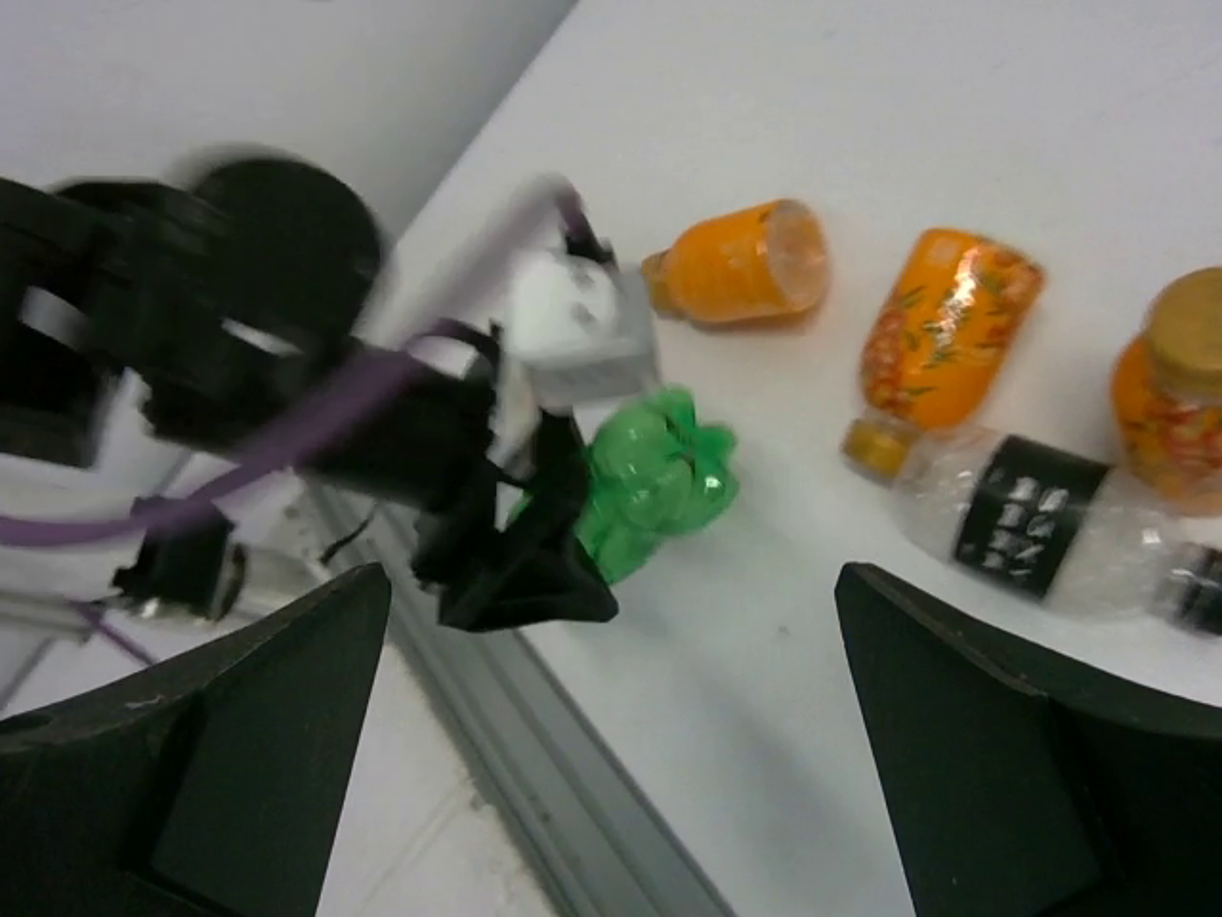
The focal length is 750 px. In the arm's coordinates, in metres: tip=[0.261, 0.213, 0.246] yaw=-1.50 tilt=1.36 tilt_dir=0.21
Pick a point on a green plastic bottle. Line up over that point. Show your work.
Green plastic bottle: pixel (659, 480)
Going straight down, the gripper lands at: (925, 726)
Gap right in the image ≈ -0.054 m
Gap up in the image ≈ 0.084 m
Image right, in the arm's axes = (cos(yaw), sin(yaw)) = (cos(-1.50), sin(-1.50)) = (0.071, -0.997)
Image up, in the arm's axes = (-sin(yaw), cos(yaw)) = (0.997, 0.071)
Move = gap right × image right + gap up × image up = -0.054 × (0.071, -0.997) + 0.084 × (0.997, 0.071) = (0.080, 0.060) m
Goal = tip + move = (0.261, 0.213) + (0.080, 0.060) = (0.341, 0.273) m
Distance to move = √(0.080² + 0.060²) = 0.100 m
Lined up already (within 0.02 m)? 0.100 ≥ 0.02, so no
